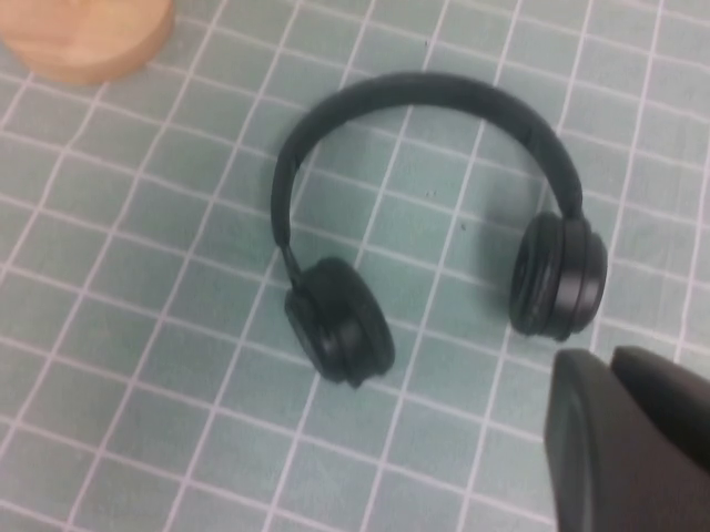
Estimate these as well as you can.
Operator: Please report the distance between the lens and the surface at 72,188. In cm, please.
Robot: 41.3
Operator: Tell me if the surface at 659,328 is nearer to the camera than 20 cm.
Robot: No
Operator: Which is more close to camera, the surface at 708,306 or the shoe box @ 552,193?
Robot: Not in view
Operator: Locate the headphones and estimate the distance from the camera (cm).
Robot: 338,323, 33.0 cm
